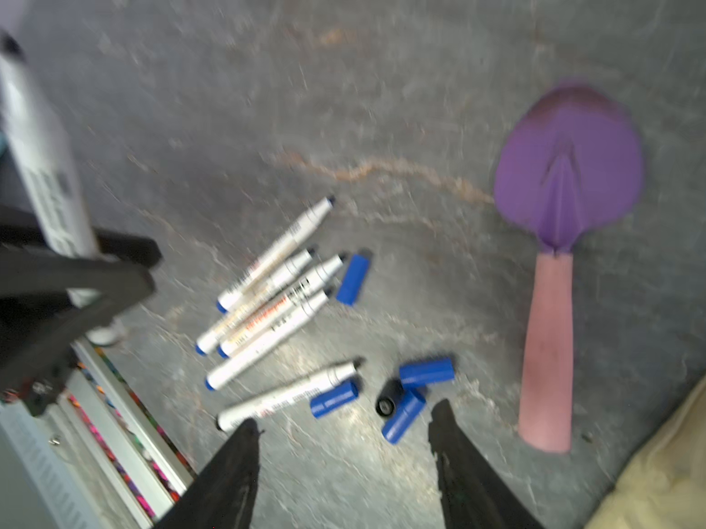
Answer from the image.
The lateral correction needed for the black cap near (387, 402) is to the right.
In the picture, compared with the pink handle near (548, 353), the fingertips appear lower.
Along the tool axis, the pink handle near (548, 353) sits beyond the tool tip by 63 mm.
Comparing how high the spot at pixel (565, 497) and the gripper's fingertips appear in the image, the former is lower.
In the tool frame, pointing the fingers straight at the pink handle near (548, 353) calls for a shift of 110 mm to the right and 28 mm down.
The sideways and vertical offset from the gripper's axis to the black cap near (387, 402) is 28 mm to the right and 80 mm down.
